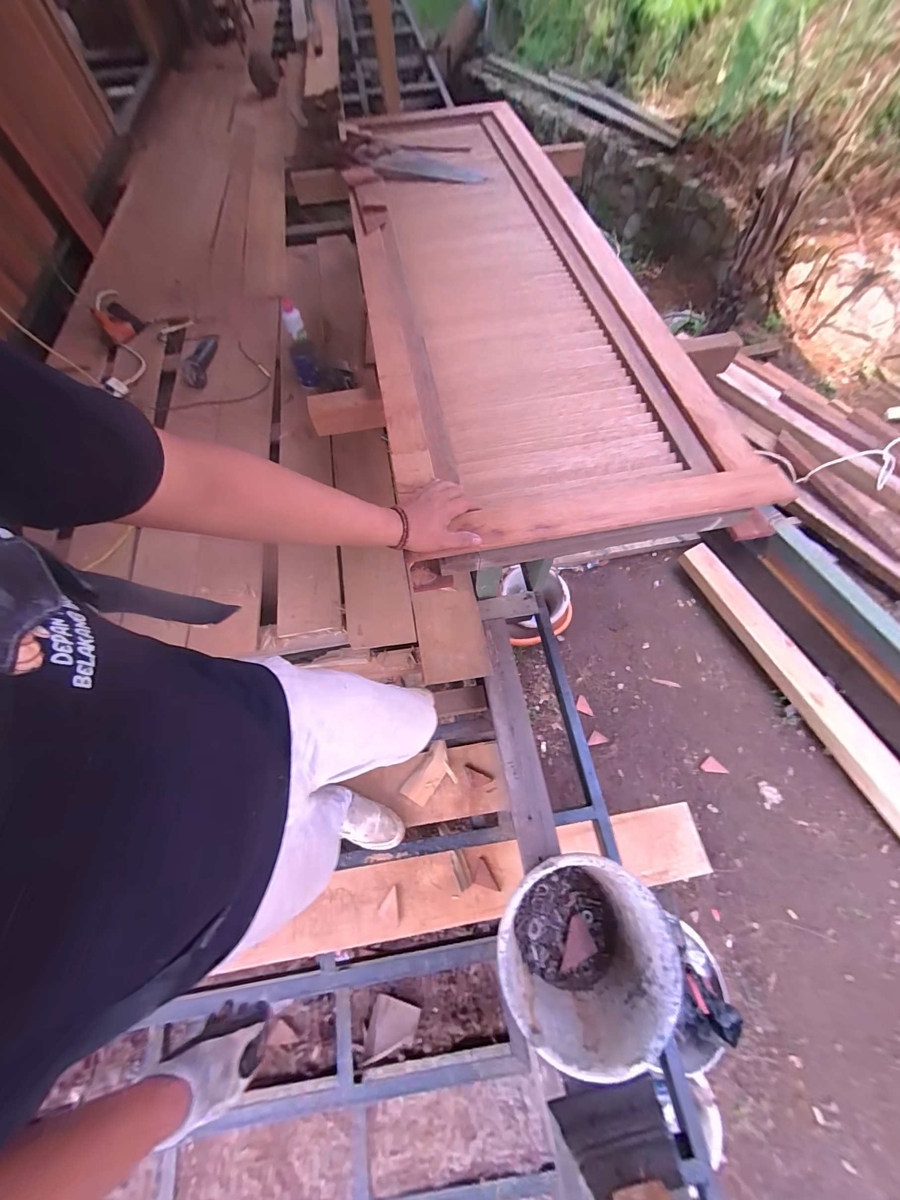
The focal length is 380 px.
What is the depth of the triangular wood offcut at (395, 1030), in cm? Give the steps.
Edge pixels: (387, 994), (367, 1066)
Actual size ~ 23.4 cm
Size in the image = sqrt((387 - 367)**2 + (1066 - 994)**2) = 75 px
Distance from the camera = focal length * actual size / size in the image = 380 * 23.4 / 75 = 118.6 cm
